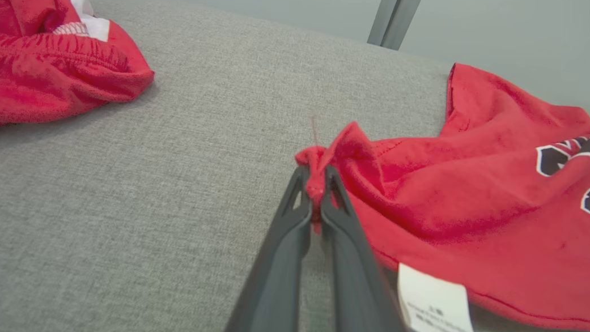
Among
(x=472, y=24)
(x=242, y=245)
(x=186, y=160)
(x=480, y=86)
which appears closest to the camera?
(x=242, y=245)

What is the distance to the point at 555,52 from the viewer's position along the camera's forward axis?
569mm

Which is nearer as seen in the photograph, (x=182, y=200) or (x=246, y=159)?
(x=182, y=200)

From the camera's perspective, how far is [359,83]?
9.43 inches

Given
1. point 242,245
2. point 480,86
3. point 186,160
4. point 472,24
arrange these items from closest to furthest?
point 242,245 < point 186,160 < point 480,86 < point 472,24

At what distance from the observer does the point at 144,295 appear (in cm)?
11.4

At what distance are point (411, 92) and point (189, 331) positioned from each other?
24.0 cm

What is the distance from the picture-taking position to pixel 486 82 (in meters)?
0.258

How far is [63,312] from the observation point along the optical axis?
0.107 meters

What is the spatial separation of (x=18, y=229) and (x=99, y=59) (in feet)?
0.321

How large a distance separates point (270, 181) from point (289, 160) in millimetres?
20

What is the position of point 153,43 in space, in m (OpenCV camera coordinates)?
(-0.119, -0.103, 0.232)

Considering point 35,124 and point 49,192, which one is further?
point 35,124

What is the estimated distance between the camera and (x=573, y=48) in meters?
0.558

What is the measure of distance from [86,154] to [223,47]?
14.5 cm

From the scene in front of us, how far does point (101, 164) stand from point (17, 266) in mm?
56

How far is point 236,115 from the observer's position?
186 mm

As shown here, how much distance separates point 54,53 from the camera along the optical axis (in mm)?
147

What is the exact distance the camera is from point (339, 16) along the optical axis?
568 mm

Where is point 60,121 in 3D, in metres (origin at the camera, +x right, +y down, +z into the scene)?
(-0.136, -0.026, 0.162)

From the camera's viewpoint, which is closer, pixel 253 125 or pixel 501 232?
pixel 501 232

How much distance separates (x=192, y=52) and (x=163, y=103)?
0.232 ft

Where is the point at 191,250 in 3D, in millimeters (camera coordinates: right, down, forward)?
(-46, 38, 127)
